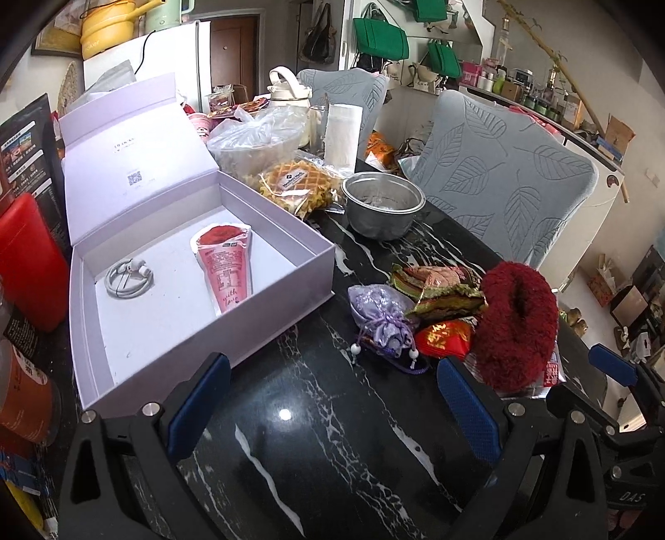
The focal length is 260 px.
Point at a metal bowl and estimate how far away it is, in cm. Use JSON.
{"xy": [393, 194], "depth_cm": 31.0}
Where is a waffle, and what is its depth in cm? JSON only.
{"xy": [301, 192], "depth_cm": 28.7}
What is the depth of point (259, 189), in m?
0.302
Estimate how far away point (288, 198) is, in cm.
28.6
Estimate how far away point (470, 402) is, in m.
0.075
